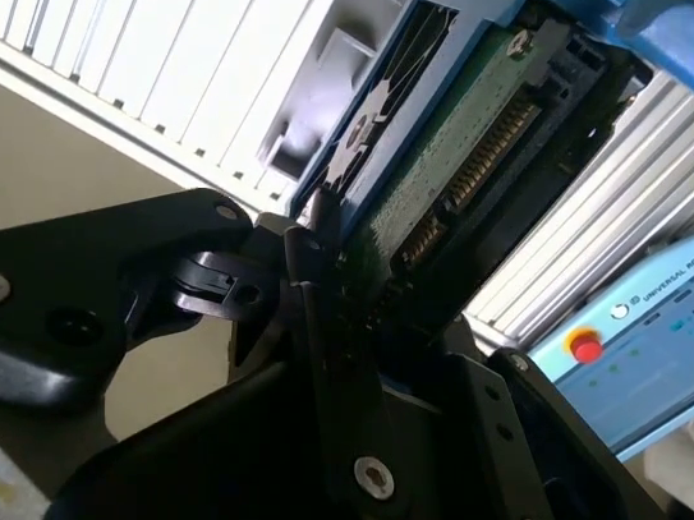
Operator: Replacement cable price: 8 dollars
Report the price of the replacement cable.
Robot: 8 dollars
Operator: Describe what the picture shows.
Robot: Black gripper parts reach toward an electronic assembly with a green board and a gold-pinned connector, with white slatted surfaces and a light-blue control panel behind.
Operator: What's the depth of the point seen at column 469, row 145 in this frame (millimeters)?
Robot: The depth is 103 mm.
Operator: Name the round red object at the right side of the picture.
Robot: It is a red push button with a yellow-orange surround, which looks like an emergency stop.
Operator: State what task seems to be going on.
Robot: A robot gripper seems to be handling or working on an electronic component.
